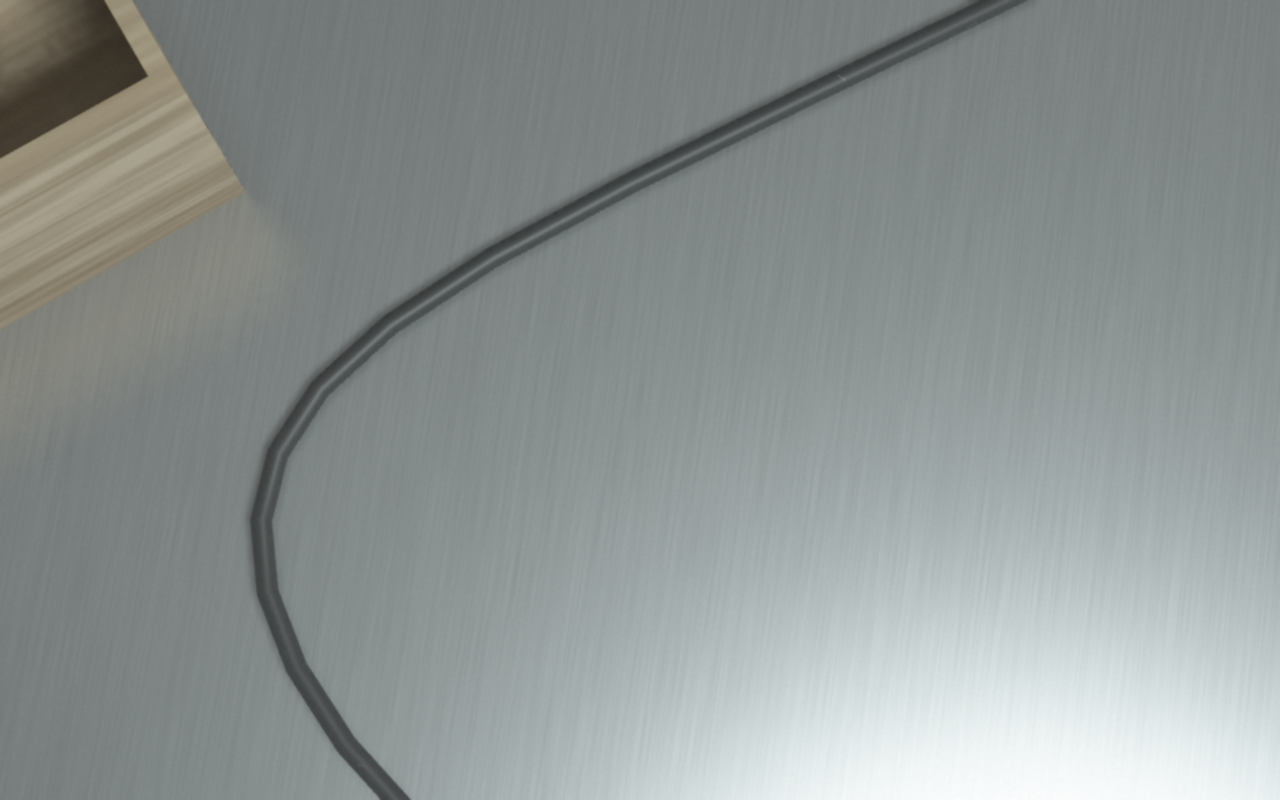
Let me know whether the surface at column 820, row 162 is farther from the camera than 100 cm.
no
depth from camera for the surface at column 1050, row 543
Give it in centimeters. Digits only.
60.0
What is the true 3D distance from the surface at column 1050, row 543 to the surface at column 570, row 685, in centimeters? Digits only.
12.1
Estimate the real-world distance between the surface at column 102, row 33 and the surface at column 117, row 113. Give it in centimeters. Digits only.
10.0
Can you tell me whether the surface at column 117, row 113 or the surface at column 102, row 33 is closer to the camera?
surface at column 117, row 113
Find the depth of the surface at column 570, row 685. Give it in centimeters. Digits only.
59.4
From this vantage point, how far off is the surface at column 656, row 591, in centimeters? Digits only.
59.8
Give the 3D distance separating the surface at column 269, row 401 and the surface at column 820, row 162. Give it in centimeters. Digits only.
14.9
